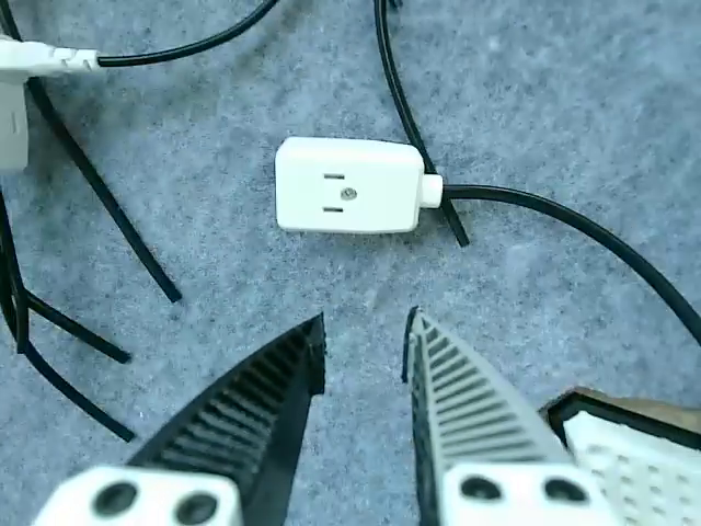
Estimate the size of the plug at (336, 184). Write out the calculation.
Actual size ≈ 5.4 cm
Edge pixels: (276, 183), (442, 188)
Size in the image = √((442 − 276)² + (188 − 183)²) = 166 px
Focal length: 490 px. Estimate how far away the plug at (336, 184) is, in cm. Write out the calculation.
Distance from the camera = focal length × actual size ÷ size in the image = 490 × 5.4 ÷ 166 = 15.9 cm
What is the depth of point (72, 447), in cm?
24.3
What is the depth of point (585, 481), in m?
0.074
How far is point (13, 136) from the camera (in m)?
0.184
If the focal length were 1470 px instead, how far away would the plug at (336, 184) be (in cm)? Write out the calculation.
Distance from the camera = focal length × actual size ÷ size in the image = 1470 × 5.4 ÷ 166 = 47.8 cm
